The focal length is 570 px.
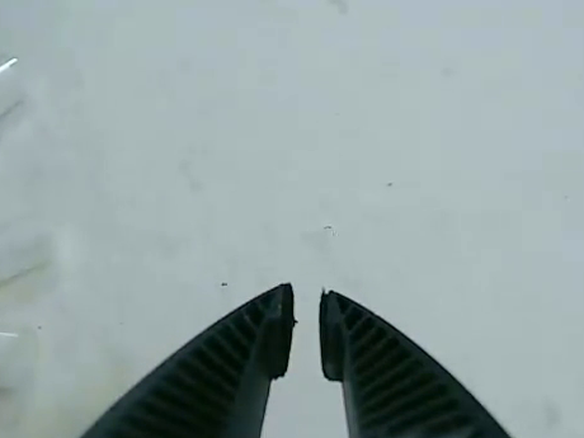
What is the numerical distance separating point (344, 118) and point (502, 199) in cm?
8.1

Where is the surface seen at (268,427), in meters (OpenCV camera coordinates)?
(-0.008, 0.067, 0.185)

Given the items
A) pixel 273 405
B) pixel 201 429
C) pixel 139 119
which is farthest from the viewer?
pixel 139 119

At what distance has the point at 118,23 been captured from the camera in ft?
0.957

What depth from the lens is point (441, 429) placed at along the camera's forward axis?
0.279ft

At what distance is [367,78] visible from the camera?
286 mm

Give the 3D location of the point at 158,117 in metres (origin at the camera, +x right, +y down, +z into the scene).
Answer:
(-0.059, -0.045, 0.259)

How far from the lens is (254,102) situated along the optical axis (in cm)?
26.9

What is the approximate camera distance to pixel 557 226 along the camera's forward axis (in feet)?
0.791

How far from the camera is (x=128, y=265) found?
0.708 ft

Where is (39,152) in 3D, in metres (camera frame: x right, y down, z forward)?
(-0.102, -0.027, 0.243)

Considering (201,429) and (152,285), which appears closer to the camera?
(201,429)

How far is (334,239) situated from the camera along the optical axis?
0.751 feet

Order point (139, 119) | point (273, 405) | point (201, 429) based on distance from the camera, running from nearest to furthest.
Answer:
point (201, 429) → point (273, 405) → point (139, 119)

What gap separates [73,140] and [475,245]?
17.3cm

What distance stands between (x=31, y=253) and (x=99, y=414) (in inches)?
2.45

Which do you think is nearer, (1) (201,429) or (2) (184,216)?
(1) (201,429)

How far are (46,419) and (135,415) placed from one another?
4.26 inches

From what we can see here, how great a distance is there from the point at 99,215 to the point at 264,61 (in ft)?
0.373

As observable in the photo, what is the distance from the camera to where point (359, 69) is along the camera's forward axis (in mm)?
289

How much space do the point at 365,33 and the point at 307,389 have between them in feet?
0.640

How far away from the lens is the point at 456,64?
0.298m

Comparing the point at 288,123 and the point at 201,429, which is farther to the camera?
the point at 288,123
